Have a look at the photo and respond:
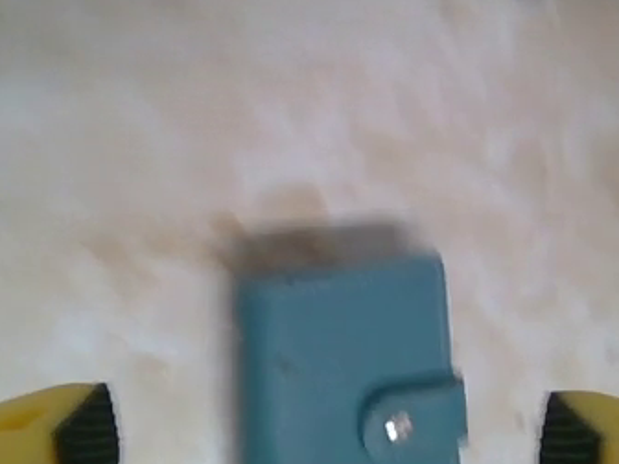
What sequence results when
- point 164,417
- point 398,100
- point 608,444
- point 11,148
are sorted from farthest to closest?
point 398,100 → point 164,417 → point 11,148 → point 608,444

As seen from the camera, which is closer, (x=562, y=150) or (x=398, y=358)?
(x=398, y=358)

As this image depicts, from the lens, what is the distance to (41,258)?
0.207 m

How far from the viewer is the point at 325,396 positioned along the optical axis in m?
0.225

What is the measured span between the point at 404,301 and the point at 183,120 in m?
0.090

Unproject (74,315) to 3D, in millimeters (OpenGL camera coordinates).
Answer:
(-67, -24, -213)

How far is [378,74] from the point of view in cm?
24.8

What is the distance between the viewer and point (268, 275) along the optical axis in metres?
0.235

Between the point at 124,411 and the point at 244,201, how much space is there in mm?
72

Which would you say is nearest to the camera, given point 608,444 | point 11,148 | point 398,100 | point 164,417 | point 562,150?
point 608,444

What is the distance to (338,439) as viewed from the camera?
0.747 feet

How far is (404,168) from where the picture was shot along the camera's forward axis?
25.5 cm

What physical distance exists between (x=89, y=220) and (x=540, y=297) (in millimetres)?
173

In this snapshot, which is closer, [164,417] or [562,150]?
[164,417]

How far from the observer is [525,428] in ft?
0.934

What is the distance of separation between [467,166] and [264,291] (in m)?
0.096

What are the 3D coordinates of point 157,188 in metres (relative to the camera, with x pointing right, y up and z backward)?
(-0.046, 0.013, -0.219)

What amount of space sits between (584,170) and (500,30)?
0.068 m

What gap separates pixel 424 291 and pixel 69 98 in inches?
4.93

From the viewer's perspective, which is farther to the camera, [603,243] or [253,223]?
[603,243]

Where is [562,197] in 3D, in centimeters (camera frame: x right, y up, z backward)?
(10.1, 1.4, -28.6)

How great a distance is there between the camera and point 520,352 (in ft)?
0.925

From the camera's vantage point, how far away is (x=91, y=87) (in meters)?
0.209
